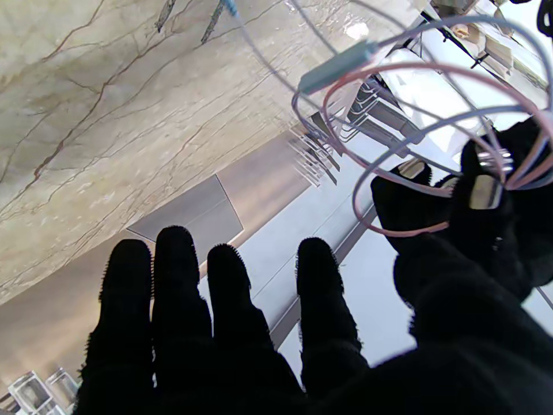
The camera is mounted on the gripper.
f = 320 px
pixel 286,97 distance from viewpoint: 558 mm
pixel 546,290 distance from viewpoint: 1084 mm
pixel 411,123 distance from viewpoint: 1223 mm
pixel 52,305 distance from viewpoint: 397 mm
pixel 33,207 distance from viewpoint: 261 mm
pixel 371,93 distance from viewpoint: 1209 mm
